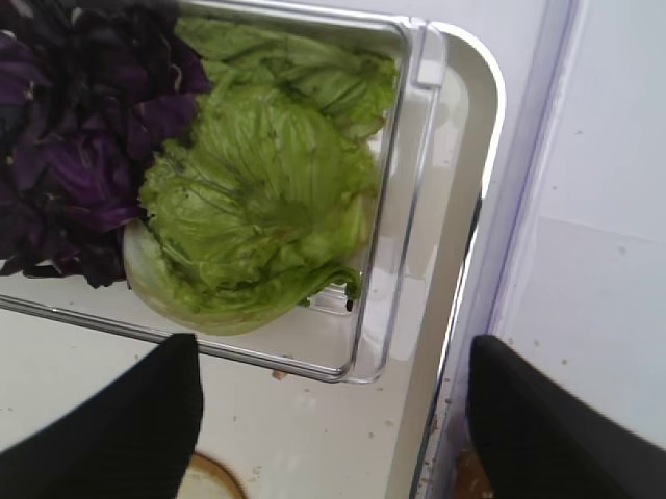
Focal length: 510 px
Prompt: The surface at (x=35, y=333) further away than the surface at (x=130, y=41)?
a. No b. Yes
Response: b

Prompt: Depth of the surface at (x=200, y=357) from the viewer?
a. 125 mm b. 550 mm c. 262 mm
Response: c

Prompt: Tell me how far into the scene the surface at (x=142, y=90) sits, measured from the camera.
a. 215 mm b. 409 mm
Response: a

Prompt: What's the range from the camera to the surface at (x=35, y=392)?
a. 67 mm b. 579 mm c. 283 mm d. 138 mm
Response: c

